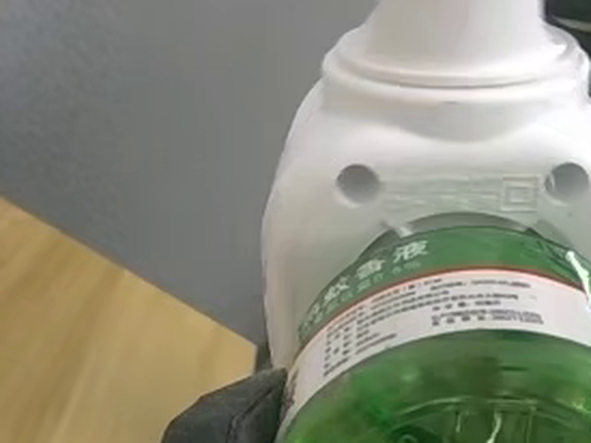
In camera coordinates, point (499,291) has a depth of 8.3 centimeters.
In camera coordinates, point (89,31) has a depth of 72.4 centimeters.
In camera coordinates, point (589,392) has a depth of 7.4 centimeters.
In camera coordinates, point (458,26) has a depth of 10.0 centimeters.
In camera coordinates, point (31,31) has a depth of 71.9 centimeters.
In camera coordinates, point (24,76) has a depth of 73.9 centimeters.
